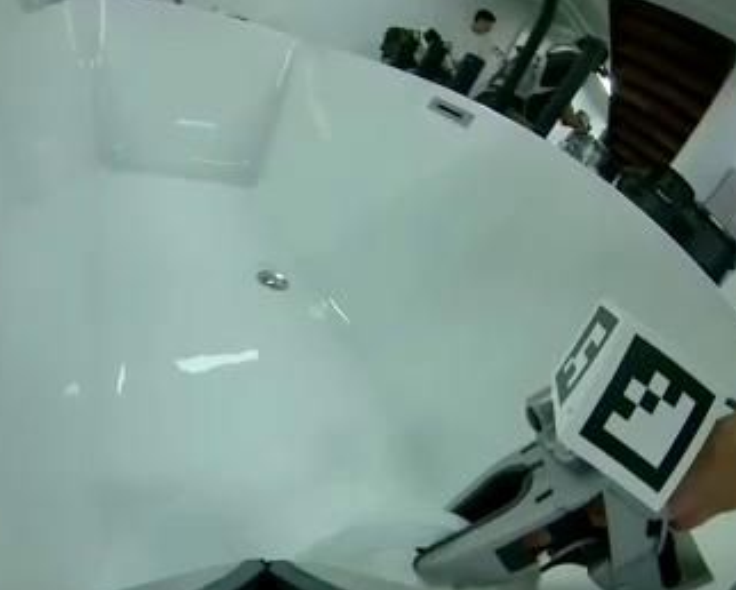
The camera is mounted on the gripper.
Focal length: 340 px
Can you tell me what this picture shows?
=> It looks down into a glossy white tub with a grey hand-held gripper reaching in from the lower right, and a room with people in the background.
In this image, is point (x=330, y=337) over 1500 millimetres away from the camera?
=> no
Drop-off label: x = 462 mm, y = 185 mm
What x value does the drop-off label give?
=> The drop-off label gives an x value of 462 mm.
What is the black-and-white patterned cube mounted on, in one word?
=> Gripper
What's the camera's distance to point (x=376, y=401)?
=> 561 millimetres
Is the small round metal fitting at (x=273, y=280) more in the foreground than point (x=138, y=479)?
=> no
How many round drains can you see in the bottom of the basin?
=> Just one
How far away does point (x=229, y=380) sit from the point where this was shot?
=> 440 millimetres
